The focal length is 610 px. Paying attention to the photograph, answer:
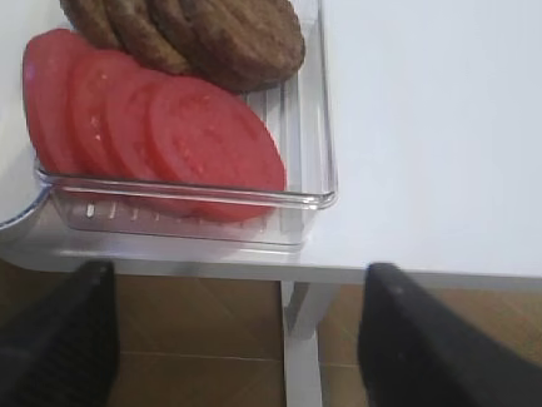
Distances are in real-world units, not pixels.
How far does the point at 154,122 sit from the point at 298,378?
0.857m

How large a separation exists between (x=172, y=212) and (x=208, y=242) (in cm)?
2.9

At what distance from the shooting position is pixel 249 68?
32.1cm

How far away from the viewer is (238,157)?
1.006 feet

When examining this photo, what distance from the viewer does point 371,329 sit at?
0.397 ft

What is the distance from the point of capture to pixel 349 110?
36.9 centimetres

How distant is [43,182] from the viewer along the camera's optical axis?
0.257 m

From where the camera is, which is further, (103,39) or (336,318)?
(336,318)

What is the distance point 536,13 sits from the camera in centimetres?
44.9

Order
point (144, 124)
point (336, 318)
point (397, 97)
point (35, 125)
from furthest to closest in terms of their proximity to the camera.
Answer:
point (336, 318), point (397, 97), point (144, 124), point (35, 125)

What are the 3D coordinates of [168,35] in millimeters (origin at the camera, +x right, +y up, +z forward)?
(-53, 87, 314)

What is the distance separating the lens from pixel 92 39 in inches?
11.93

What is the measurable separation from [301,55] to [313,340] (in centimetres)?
81.5

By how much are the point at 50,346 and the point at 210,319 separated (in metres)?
1.040

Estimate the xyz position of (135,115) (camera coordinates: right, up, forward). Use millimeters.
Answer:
(-63, 41, 282)

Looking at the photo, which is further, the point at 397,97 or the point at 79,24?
the point at 397,97

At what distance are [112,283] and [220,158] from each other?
0.181 m

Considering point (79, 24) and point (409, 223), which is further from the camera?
point (409, 223)

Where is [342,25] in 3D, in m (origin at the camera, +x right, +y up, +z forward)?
(0.048, 0.120, 0.412)

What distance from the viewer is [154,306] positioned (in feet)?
3.629

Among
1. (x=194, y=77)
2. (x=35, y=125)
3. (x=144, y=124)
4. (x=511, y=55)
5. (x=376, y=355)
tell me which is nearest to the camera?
(x=376, y=355)

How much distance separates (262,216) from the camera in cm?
31.0

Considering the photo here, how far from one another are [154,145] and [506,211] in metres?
0.197
